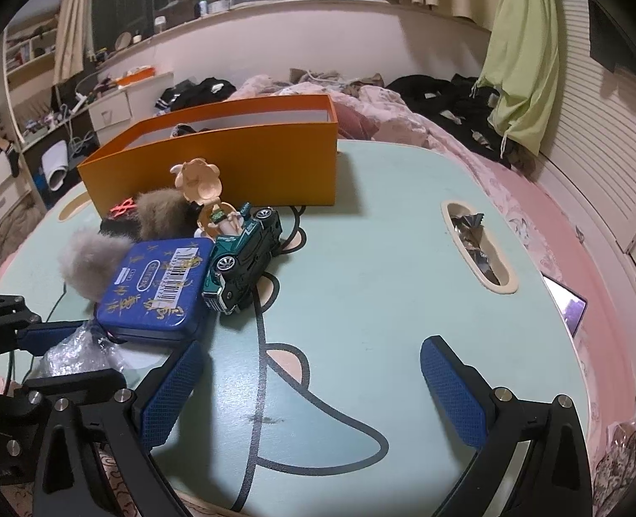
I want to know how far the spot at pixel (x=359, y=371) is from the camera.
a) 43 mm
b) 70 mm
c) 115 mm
c
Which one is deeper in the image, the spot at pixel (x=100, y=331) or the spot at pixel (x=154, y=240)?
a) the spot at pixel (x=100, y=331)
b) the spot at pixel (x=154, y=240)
b
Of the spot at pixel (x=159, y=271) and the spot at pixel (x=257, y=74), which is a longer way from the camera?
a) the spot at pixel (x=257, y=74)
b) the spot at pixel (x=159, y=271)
a
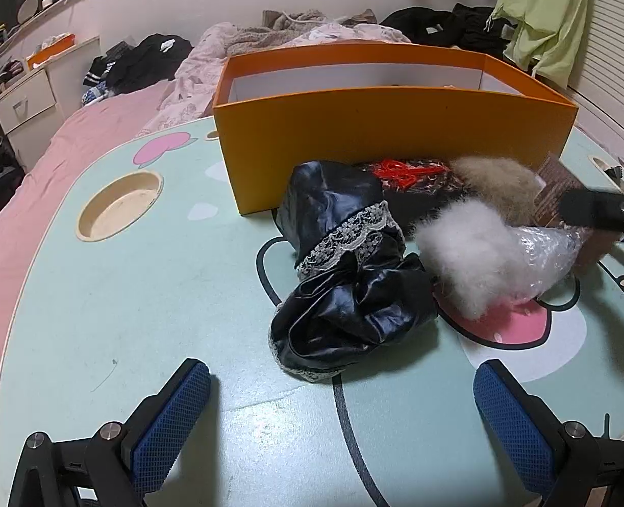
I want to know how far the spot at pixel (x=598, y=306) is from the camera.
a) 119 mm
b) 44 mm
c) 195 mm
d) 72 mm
a
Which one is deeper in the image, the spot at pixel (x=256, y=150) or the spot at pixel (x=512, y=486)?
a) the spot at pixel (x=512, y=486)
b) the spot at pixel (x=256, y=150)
b
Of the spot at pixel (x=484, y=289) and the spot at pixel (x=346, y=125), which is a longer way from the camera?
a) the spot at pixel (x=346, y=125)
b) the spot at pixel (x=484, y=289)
a
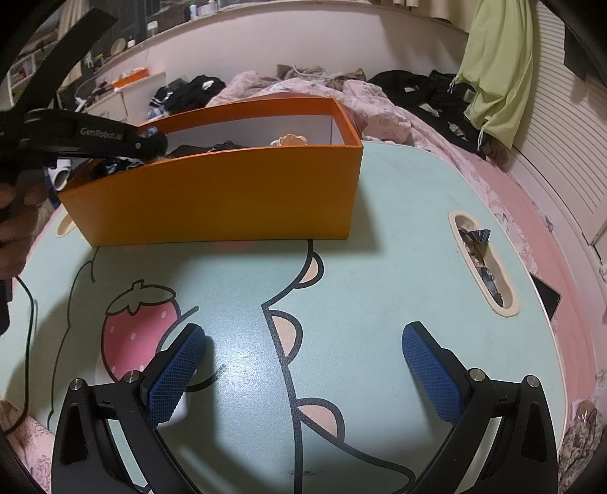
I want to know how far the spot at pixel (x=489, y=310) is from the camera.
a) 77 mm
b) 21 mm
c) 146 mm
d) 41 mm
c
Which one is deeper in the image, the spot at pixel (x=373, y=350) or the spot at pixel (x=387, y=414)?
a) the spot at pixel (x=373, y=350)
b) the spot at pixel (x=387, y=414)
a
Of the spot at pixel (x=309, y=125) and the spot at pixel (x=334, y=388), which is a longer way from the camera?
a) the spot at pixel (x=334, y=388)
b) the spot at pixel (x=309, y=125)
b
